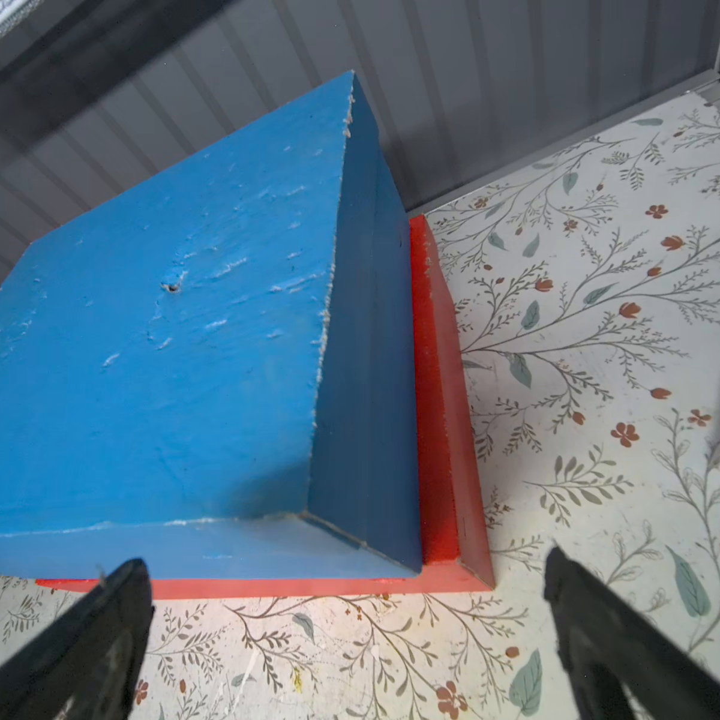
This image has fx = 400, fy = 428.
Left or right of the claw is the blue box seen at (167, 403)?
Left
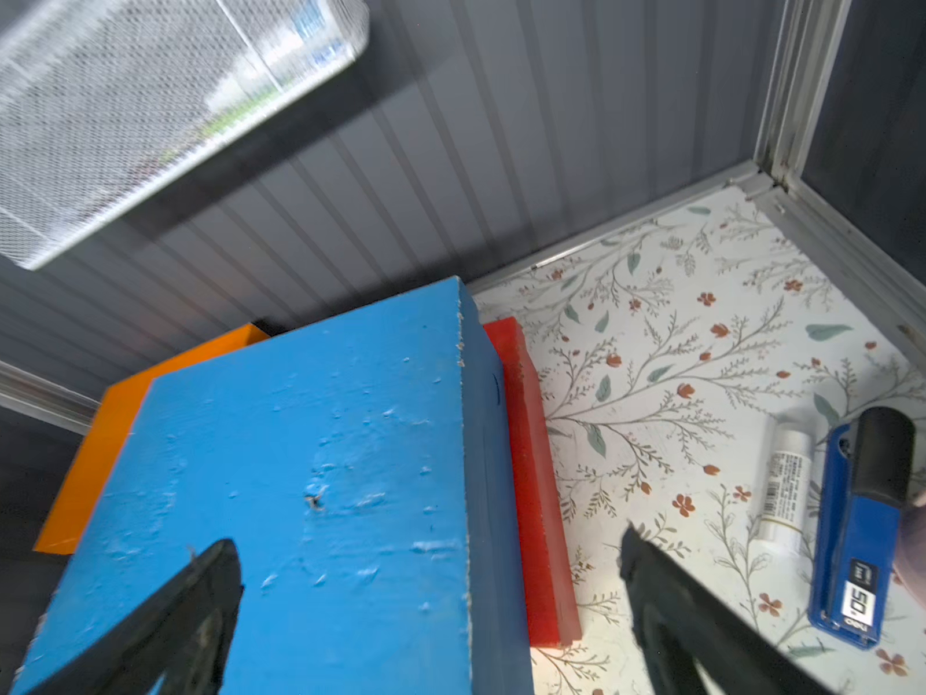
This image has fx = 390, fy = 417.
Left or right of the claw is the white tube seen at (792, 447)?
Right
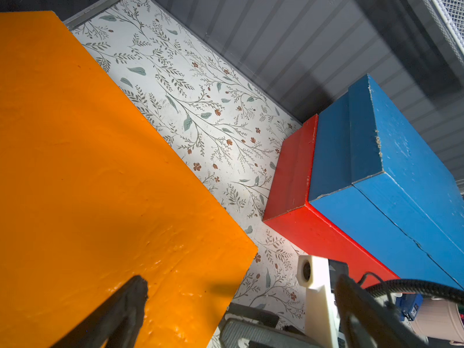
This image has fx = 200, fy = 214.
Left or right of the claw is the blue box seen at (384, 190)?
Right
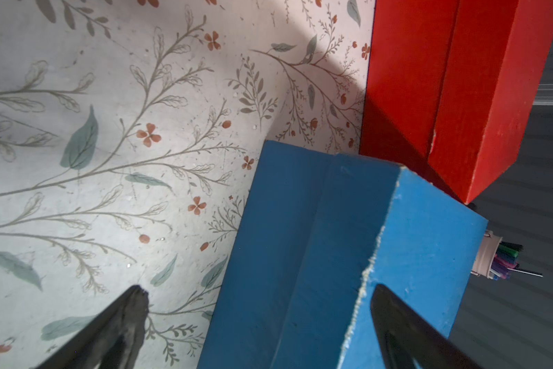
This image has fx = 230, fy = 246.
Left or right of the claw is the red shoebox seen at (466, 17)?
Right
